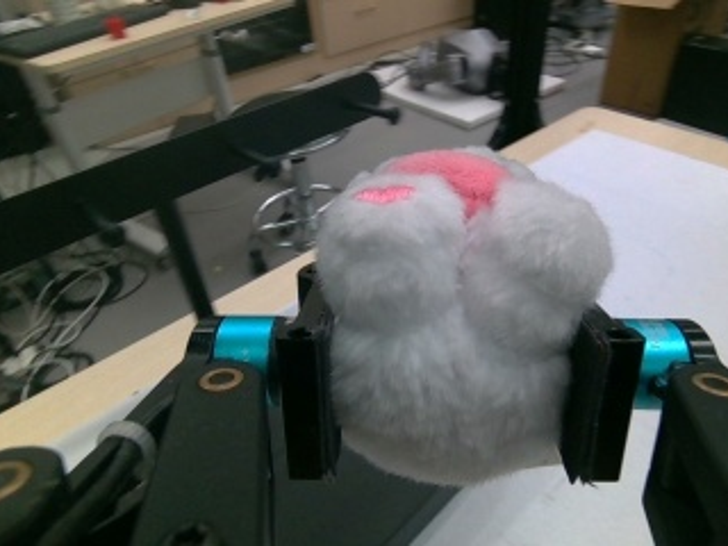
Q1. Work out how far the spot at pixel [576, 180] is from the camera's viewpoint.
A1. Estimated at 0.525 m.

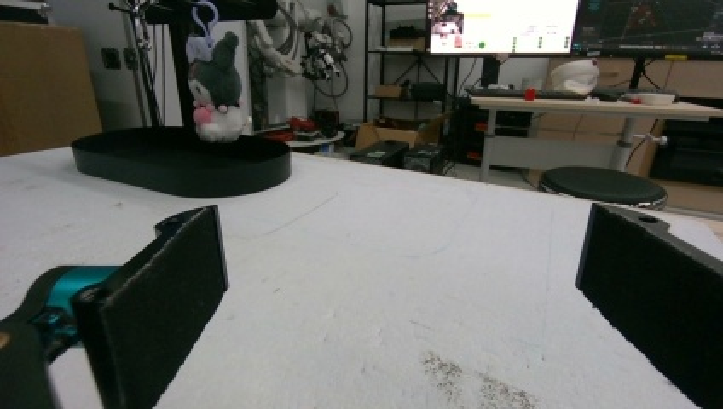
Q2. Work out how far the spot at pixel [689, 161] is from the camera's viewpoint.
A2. Estimated at 1.981 m.

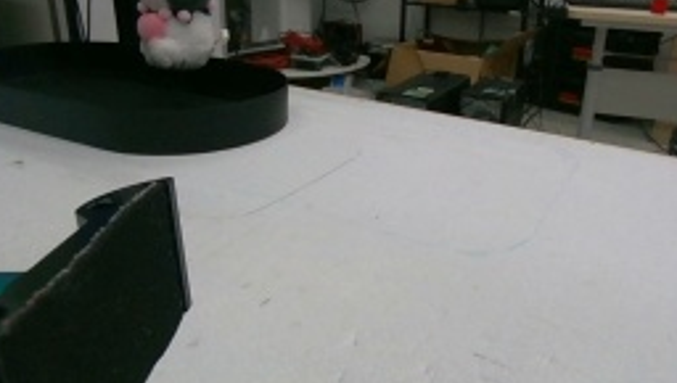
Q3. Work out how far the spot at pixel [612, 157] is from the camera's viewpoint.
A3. Estimated at 0.377 m.

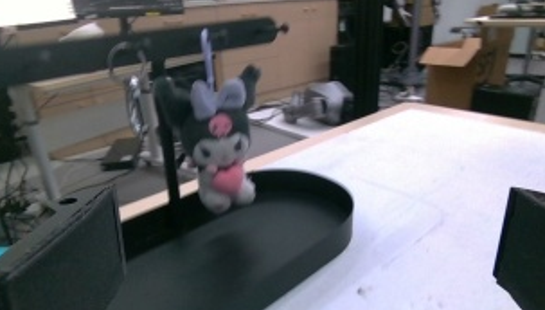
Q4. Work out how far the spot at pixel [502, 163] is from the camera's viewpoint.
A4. Estimated at 0.512 m.

